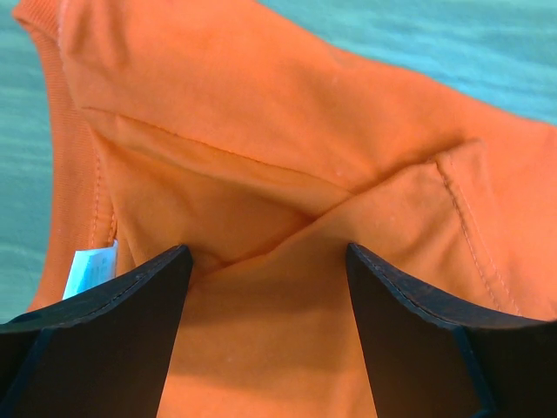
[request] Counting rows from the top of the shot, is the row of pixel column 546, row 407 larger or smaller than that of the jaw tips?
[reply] Larger
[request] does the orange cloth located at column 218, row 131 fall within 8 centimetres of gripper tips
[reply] Yes
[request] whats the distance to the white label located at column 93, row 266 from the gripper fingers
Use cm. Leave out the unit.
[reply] 7.4
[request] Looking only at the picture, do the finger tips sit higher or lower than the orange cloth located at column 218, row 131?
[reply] Lower
